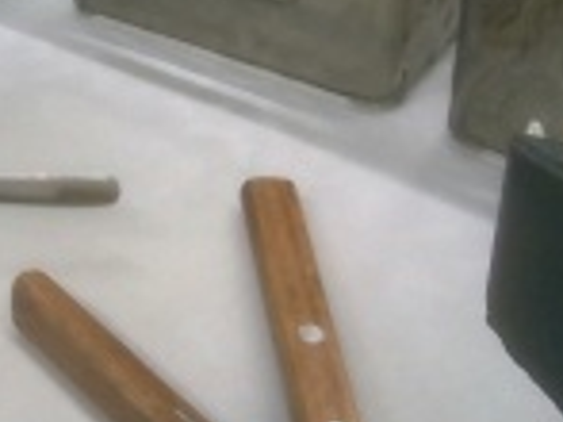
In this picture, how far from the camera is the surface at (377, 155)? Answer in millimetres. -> 268mm
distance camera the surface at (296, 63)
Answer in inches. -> 11.3in
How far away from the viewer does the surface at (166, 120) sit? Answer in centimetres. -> 28.3cm
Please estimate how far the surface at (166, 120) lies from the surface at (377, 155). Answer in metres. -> 0.071m
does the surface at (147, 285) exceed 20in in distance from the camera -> No
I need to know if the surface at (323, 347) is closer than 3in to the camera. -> No
